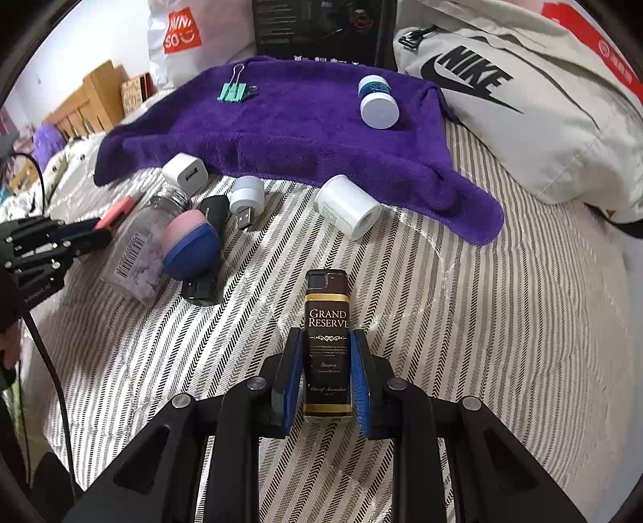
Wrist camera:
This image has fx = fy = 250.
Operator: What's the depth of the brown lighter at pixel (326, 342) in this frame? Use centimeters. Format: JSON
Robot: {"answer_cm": 11.6}
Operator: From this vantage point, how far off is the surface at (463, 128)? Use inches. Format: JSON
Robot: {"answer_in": 9.2}
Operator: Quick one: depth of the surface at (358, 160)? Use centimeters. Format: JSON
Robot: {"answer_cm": 14.0}
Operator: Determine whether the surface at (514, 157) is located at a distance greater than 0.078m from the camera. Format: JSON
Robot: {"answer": true}
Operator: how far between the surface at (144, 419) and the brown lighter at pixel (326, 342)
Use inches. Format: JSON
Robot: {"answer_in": 4.9}
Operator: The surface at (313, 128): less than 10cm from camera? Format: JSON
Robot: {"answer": false}
